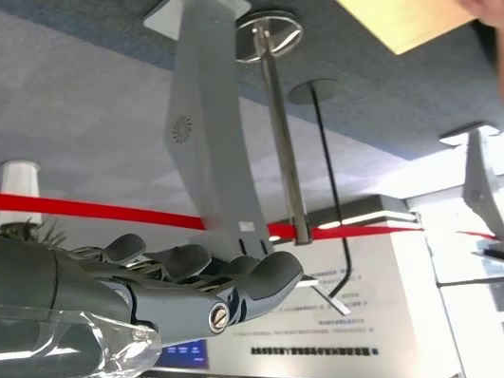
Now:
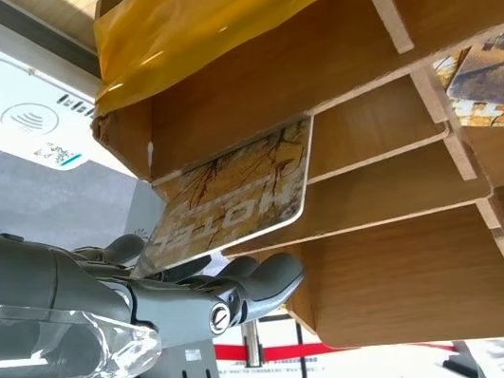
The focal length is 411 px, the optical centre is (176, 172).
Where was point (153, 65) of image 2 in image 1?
out of view
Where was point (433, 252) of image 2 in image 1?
out of view
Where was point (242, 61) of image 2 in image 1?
out of view
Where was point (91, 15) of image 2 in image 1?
out of view
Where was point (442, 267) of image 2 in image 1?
out of view
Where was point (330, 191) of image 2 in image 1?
out of view
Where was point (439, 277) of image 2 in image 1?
out of view
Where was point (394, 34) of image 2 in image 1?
out of view
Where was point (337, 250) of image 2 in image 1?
out of view
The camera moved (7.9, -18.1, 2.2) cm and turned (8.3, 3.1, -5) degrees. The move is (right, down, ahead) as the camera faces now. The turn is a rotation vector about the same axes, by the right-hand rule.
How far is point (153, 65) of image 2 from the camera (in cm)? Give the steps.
Match in image 1: out of view, so can't triangulate
Depth by eye ≈ 13.6 cm
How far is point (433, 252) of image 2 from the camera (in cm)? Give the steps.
Match in image 1: out of view, so can't triangulate
Depth by eye ≈ 19.2 cm
